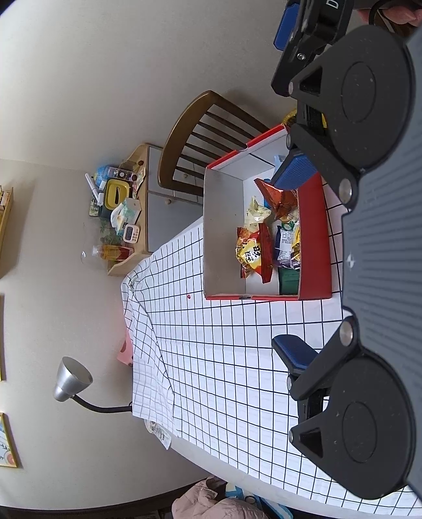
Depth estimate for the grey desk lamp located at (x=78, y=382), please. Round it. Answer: approx. 26 inches
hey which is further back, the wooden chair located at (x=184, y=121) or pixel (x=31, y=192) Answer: pixel (x=31, y=192)
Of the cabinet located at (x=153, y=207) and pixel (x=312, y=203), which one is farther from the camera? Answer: the cabinet located at (x=153, y=207)
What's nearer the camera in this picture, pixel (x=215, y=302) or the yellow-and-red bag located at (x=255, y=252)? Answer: the yellow-and-red bag located at (x=255, y=252)
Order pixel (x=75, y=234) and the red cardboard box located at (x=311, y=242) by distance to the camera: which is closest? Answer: the red cardboard box located at (x=311, y=242)
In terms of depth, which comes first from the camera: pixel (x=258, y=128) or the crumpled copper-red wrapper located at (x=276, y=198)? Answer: the crumpled copper-red wrapper located at (x=276, y=198)
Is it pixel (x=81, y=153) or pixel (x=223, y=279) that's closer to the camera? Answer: pixel (x=223, y=279)
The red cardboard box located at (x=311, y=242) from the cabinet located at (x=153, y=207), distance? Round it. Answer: approx. 33 inches
